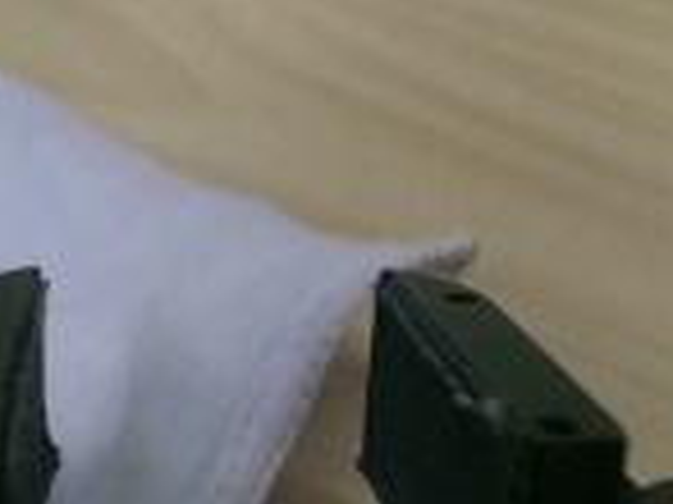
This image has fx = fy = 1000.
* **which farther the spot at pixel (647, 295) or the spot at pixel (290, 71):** the spot at pixel (290, 71)
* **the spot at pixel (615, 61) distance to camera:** 185mm
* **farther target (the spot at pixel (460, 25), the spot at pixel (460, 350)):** the spot at pixel (460, 25)
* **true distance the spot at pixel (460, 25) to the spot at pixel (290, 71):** 32mm
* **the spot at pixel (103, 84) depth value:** 182mm
